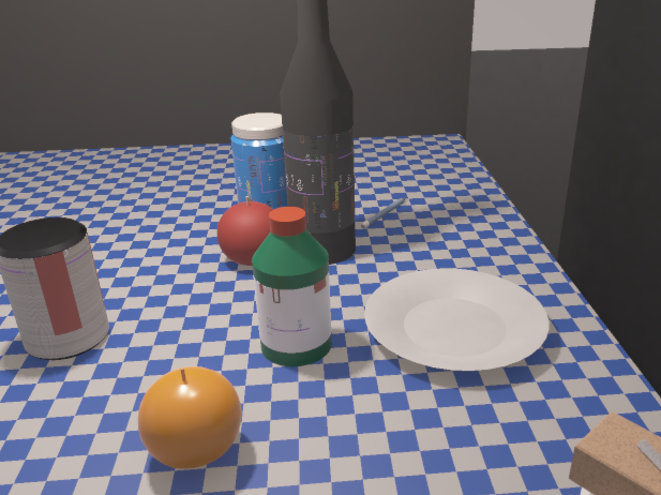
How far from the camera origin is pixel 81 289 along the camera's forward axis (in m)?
0.565

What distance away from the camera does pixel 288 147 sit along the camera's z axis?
672 millimetres

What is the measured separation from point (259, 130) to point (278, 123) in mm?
26

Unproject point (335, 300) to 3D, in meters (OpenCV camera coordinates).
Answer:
(0.006, 0.054, 0.653)

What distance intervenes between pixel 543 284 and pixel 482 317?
10.2 centimetres

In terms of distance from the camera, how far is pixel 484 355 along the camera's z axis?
552 millimetres

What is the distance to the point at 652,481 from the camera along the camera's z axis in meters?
0.249

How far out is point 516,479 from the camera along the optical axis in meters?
0.438

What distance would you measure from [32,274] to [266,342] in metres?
0.199

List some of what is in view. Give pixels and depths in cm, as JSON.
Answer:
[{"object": "bottle", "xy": [293, 291], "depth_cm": 52.4}]

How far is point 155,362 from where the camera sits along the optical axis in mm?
573

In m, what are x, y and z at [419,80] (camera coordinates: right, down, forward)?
(0.152, -0.284, 1.082)

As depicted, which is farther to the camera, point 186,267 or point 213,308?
point 186,267

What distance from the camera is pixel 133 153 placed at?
42.58 inches

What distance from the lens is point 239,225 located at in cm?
68.4

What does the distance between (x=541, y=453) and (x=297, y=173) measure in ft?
1.209

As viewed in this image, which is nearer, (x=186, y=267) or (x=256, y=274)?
(x=256, y=274)
